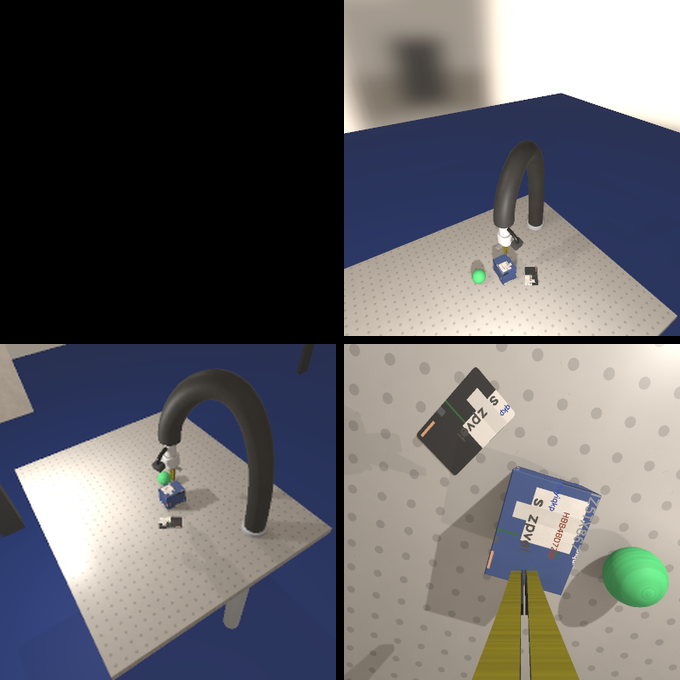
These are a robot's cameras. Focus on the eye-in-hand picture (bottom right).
1. The card at column 466, row 422 and the surface at column 525, row 503: which is further from the camera?
The card at column 466, row 422
2. Can you tell me which is farther away, the ball at column 635, row 577 or the surface at column 545, row 440?
The surface at column 545, row 440
3. Give the depth of the surface at column 348, row 509 relative to the camera. [centimeters]
24cm
4. Is the surface at column 546, row 432 more in the foreground than the box at column 541, row 528?
Nope
